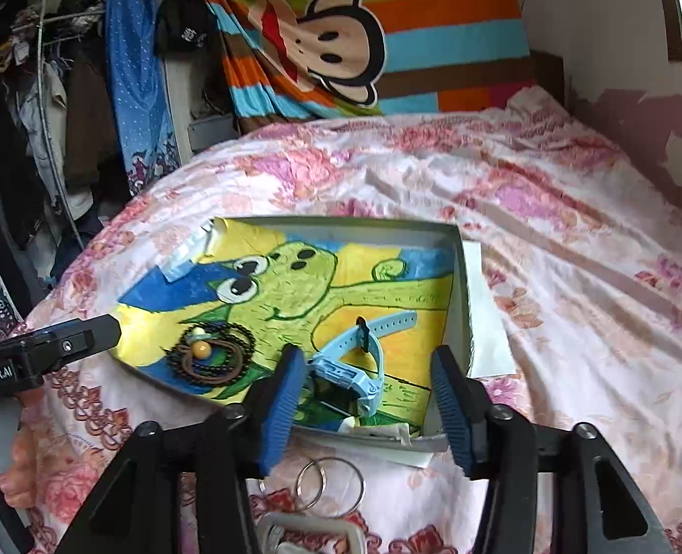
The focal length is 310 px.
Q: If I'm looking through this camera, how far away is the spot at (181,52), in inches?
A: 39.5 inches or so.
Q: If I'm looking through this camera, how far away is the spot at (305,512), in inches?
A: 6.0 inches or so.
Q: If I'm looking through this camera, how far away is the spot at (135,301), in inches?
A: 12.1 inches or so.
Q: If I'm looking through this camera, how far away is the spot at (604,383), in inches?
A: 6.9 inches or so.
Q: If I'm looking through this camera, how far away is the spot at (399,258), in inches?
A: 13.5 inches or so.
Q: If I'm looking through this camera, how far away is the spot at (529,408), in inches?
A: 7.2 inches or so.
